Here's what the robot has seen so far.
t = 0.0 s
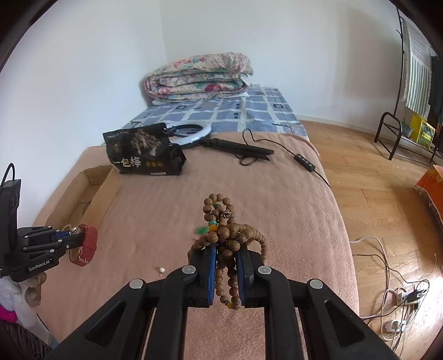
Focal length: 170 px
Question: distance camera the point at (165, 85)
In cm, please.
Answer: roughly 97.0 cm

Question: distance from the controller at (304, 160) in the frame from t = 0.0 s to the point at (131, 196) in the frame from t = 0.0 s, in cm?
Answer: roughly 46.8 cm

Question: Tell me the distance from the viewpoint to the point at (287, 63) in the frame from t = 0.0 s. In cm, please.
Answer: roughly 110.2 cm

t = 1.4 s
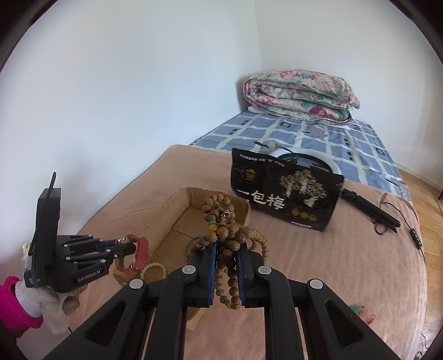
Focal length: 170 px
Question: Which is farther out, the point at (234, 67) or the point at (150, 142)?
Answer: the point at (234, 67)

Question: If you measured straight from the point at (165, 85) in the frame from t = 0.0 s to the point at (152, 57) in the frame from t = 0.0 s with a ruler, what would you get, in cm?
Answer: roughly 40.4 cm

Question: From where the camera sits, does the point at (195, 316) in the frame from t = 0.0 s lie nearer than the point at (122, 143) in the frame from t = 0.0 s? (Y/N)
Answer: Y

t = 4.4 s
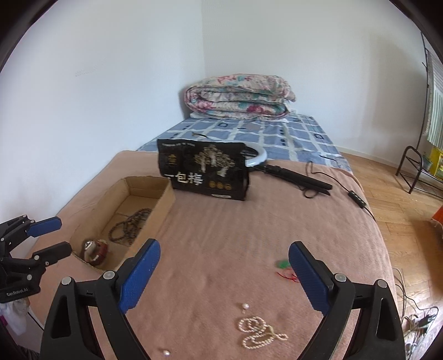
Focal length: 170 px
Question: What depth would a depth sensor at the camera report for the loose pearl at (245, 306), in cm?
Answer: roughly 21.9 cm

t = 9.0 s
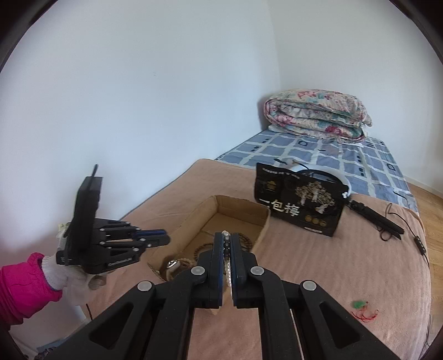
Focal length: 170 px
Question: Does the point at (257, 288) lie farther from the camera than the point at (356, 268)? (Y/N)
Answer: N

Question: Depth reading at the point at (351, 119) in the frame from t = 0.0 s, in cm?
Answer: roughly 129.6 cm

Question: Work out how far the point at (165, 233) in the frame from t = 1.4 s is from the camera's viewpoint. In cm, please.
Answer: roughly 35.7 cm

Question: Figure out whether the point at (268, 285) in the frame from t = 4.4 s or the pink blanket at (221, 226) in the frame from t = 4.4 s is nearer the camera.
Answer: the point at (268, 285) in the frame from t = 4.4 s

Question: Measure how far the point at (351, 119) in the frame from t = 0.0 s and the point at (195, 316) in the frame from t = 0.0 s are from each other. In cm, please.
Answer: roughly 201.4 cm

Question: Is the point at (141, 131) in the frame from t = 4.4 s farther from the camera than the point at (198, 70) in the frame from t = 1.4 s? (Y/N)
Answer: Y

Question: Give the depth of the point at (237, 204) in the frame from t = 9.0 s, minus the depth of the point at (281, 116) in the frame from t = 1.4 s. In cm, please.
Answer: -52.3 cm

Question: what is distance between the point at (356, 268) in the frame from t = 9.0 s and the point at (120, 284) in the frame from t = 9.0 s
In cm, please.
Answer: roughly 55.1 cm

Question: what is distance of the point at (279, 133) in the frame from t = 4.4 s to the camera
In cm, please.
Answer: roughly 85.4 cm

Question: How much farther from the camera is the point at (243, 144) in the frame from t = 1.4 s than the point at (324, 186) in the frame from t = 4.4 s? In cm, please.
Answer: 27.6 cm

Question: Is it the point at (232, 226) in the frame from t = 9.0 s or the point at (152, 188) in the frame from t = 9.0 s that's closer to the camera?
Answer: the point at (232, 226) in the frame from t = 9.0 s

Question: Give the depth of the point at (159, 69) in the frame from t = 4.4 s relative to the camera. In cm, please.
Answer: roughly 77.7 cm

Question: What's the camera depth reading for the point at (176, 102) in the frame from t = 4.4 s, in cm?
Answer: roughly 104.7 cm

